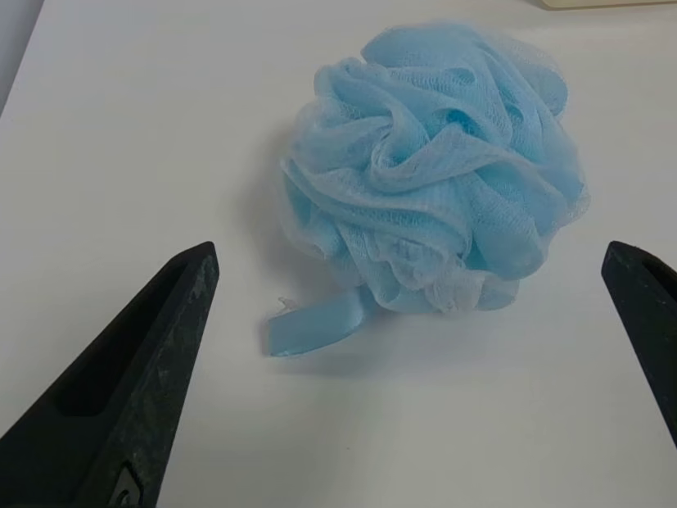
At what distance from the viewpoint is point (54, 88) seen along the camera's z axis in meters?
0.363

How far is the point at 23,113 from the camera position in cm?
35.4

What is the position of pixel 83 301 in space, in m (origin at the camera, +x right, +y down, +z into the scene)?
(-0.136, 0.025, 0.287)

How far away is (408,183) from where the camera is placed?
184 mm

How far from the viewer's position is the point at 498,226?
18.8 cm

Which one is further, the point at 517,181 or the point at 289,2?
the point at 289,2

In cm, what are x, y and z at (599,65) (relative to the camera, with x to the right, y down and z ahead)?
(16.8, -12.1, 33.2)

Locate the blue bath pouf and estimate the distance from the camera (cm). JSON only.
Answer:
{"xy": [430, 169], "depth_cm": 18.3}

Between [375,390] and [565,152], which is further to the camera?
[375,390]

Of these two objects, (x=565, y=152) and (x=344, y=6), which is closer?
(x=565, y=152)

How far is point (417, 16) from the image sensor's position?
0.365 m

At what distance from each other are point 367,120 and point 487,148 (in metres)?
0.043

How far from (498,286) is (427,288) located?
3.0cm

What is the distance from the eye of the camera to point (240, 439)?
24.6 centimetres

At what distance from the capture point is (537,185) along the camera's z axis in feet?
0.607

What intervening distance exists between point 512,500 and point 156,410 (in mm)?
190

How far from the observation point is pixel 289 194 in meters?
0.225

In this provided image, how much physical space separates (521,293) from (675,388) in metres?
0.175
